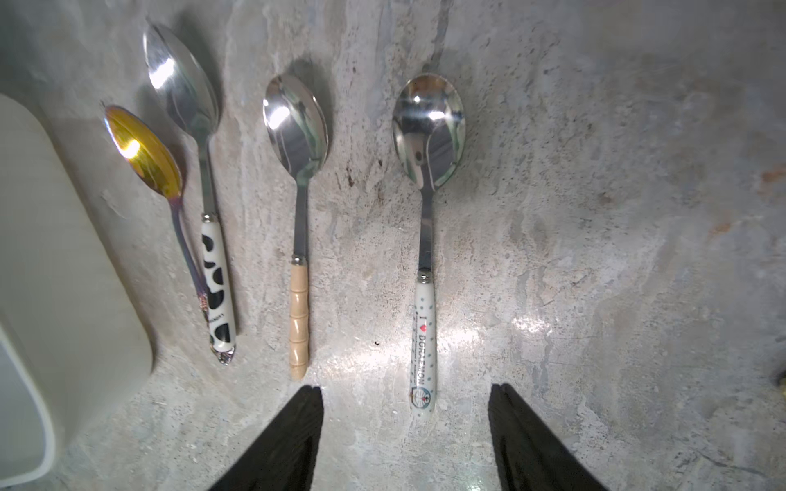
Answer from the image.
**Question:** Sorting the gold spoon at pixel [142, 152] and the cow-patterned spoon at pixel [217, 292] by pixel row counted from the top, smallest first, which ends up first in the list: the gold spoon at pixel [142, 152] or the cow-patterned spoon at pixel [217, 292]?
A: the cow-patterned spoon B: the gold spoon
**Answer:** B

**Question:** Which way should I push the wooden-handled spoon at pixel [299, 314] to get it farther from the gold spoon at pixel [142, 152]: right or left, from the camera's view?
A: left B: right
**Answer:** B

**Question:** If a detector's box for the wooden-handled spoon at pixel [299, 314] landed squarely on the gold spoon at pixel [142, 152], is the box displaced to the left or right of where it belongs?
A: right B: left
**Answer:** B

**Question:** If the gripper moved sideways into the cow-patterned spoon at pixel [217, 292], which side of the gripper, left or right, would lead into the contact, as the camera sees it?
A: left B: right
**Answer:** A

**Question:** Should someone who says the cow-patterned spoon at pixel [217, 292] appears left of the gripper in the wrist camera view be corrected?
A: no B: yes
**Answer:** A

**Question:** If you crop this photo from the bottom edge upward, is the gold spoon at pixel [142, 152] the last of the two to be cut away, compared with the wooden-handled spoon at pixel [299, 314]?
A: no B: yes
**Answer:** B

